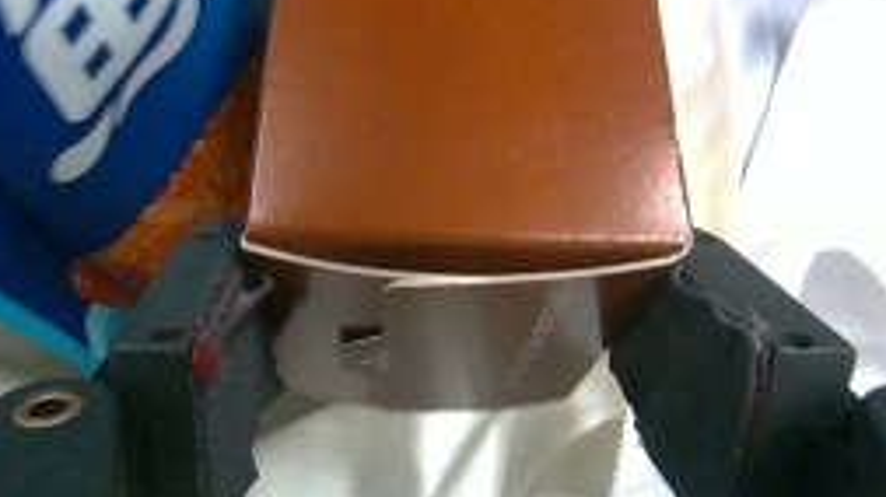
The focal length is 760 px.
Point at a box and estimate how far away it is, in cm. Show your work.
Pixel: (471, 215)
Endpoints: (260, 120), (670, 120)
Size in the image = 670 − 260 = 410 px
Real size ≈ 5.1 cm
Depth = focal length × real size ÷ size in the image = 760 × 5.1 ÷ 410 = 9.5 cm
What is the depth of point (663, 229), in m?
0.089
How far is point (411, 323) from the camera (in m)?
0.096
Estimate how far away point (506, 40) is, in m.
0.098
